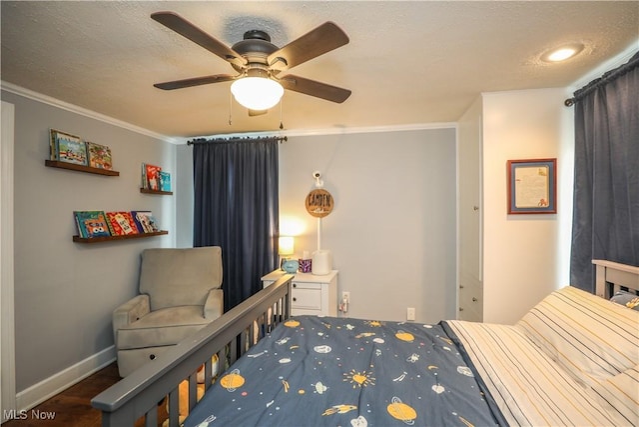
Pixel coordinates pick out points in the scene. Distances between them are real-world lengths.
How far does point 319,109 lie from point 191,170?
1.92 meters

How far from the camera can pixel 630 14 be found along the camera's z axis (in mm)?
1314

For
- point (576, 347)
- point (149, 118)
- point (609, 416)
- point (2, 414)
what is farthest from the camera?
point (149, 118)

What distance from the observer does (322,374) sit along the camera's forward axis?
1208 mm

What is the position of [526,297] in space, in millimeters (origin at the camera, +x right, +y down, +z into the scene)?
(1570, 636, 2152)

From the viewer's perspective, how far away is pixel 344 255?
3.17 meters

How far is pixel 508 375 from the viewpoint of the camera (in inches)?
44.3

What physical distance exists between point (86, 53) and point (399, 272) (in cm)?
304

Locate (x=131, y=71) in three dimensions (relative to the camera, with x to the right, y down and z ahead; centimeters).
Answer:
(-122, -92, 183)

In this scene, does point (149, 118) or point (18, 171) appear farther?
point (149, 118)

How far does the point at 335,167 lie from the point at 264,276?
146cm

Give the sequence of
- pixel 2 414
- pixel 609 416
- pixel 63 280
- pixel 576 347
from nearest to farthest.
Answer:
pixel 609 416
pixel 576 347
pixel 2 414
pixel 63 280

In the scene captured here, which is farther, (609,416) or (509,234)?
(509,234)

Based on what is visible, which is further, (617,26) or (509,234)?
(509,234)

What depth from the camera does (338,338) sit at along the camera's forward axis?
5.09 ft

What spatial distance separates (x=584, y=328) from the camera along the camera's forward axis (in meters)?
1.23

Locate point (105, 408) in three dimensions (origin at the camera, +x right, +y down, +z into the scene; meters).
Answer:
(-0.53, 0.48, 0.70)

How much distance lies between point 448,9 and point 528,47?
0.65m

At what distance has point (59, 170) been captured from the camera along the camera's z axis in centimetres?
229

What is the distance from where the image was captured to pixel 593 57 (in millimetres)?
1689

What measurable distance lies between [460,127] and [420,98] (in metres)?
0.77

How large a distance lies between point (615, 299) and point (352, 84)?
1.94 metres

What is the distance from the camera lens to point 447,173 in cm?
296
